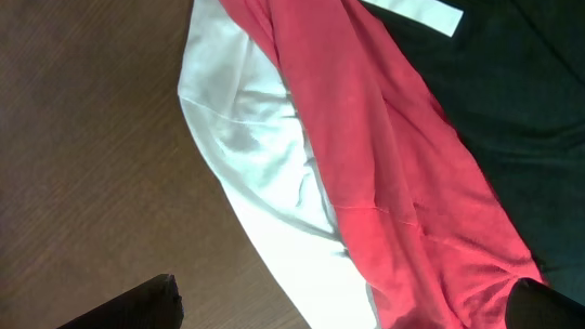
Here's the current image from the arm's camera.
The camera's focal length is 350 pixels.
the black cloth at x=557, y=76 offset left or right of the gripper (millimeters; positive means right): 121
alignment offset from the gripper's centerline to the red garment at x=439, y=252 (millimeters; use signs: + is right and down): [61, 73]
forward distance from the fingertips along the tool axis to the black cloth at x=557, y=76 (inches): 5.1
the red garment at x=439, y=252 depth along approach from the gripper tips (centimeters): 11.1
